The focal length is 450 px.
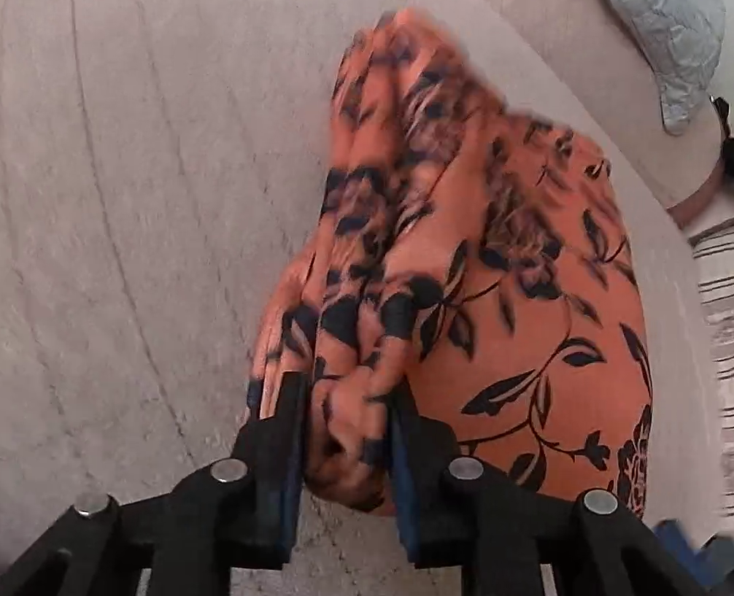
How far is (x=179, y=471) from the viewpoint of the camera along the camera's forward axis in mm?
123

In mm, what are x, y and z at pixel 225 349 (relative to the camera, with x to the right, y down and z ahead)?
(-48, 18, 147)

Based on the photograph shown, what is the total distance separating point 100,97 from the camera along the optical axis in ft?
0.457

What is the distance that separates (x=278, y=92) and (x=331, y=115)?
30 mm

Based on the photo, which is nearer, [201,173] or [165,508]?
[165,508]

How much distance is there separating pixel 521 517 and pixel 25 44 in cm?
22.2

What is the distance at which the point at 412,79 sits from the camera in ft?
0.642

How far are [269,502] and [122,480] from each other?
64 mm

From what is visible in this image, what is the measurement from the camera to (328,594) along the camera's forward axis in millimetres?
141

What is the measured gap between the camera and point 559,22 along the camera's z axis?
1.742 feet

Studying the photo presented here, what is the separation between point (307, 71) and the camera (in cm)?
22.2

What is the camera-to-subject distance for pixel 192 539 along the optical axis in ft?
0.206

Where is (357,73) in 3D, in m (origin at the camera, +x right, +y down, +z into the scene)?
(-0.003, -0.111, 0.204)

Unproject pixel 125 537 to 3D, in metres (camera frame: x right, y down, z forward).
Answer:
(-0.043, 0.045, 0.065)

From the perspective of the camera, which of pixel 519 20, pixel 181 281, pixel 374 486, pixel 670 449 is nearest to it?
pixel 374 486

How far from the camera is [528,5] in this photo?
1.710 feet

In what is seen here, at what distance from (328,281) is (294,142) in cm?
9.1

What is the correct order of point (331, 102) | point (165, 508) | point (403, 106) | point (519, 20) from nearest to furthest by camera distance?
point (165, 508)
point (403, 106)
point (331, 102)
point (519, 20)

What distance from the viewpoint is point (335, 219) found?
0.157 metres

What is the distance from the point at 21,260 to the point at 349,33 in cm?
24.7

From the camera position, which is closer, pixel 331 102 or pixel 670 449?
pixel 331 102

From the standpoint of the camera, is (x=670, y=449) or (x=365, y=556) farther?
(x=670, y=449)

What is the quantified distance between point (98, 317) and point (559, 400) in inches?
7.29
